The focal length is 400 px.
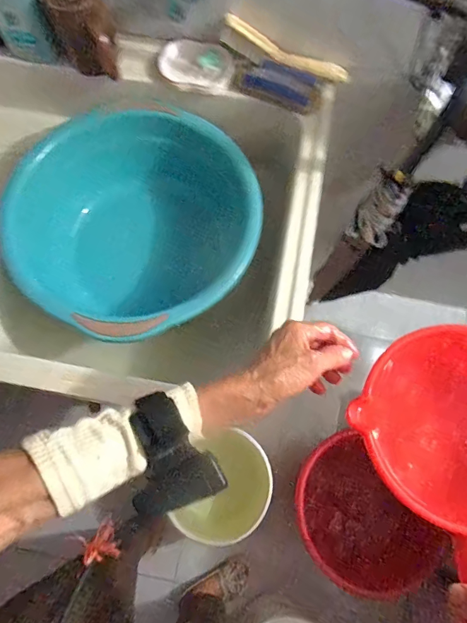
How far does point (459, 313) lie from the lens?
127.7 cm

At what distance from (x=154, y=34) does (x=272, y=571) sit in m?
1.229

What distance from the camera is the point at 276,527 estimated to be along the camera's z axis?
111.0cm

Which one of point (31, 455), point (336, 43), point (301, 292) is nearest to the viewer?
point (31, 455)

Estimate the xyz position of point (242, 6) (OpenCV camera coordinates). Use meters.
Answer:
(0.015, -0.486, 0.633)

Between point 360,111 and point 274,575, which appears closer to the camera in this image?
point 360,111

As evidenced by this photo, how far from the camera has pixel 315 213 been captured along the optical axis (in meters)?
0.566

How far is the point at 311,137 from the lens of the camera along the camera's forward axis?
61.2 centimetres

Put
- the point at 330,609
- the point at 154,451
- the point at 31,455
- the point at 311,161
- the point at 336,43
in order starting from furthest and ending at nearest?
the point at 330,609 → the point at 336,43 → the point at 311,161 → the point at 154,451 → the point at 31,455

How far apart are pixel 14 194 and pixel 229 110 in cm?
45.8

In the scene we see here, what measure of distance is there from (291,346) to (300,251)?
230mm

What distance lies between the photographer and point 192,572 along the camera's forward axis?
1.071m

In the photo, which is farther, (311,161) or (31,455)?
(311,161)

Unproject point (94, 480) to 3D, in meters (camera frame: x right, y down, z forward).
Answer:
(-0.104, 0.127, 0.300)

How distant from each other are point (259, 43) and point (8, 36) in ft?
1.308

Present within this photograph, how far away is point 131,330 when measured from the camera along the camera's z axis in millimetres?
548

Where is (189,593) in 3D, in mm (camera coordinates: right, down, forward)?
(-118, 745, 1051)

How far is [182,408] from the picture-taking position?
320 millimetres

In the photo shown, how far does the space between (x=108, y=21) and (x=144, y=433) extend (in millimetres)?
617

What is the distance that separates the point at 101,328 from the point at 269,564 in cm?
88.3

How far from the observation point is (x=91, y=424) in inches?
12.02

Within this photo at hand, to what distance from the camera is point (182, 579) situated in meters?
1.063

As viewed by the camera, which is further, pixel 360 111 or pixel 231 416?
pixel 360 111
